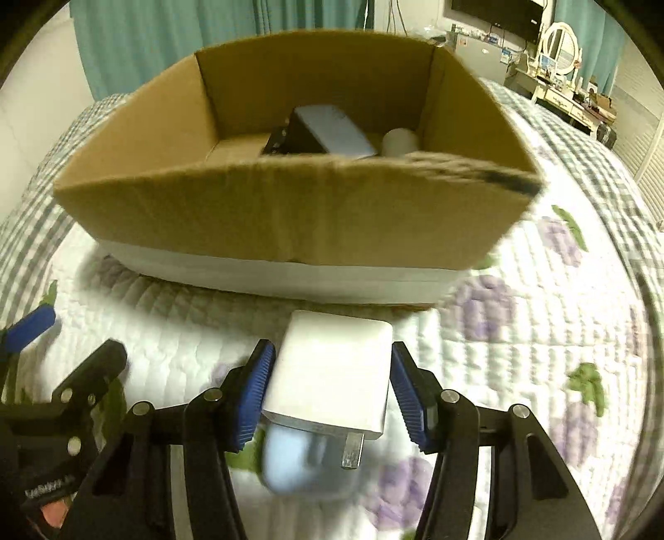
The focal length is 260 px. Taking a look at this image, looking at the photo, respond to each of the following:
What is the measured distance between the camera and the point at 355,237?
0.079 m

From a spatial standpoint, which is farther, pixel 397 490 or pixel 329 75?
pixel 329 75

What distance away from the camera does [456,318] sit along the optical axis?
139 mm

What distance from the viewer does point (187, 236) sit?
0.084 meters

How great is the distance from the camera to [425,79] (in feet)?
0.516

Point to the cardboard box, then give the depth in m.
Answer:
(290, 216), 0.072 m

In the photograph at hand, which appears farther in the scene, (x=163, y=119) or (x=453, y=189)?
(x=163, y=119)

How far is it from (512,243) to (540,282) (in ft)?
0.115

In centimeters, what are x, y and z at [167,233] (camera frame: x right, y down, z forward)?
(-6.4, -1.8, 8.3)

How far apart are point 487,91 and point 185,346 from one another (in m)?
0.220

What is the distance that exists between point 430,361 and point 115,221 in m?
0.171

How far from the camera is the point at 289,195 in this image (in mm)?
63

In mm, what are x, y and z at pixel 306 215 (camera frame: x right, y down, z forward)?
(-7, -18, 71)

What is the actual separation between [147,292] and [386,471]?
0.621 feet

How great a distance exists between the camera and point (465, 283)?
5.73 inches

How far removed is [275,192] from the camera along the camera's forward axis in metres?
0.063

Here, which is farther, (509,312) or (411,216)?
(509,312)

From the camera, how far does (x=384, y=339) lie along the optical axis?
10.5cm
